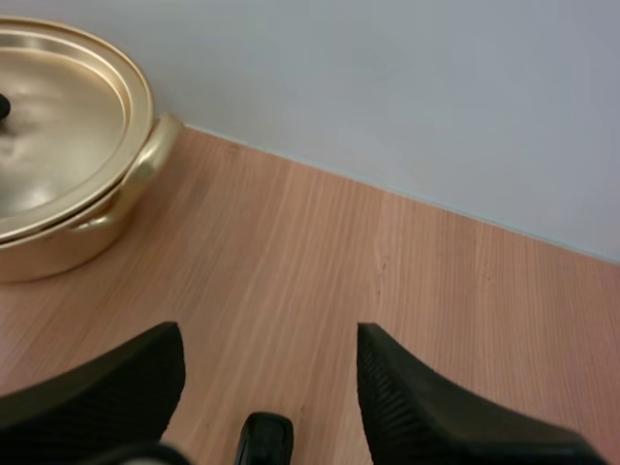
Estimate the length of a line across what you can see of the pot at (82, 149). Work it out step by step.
True size ≈ 14.4 cm
Edge pixels: (91, 35), (91, 258)
Apparent size = 258 - 35 = 223 px
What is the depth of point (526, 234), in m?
0.325
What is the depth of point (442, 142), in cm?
27.1
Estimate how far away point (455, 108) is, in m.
0.246
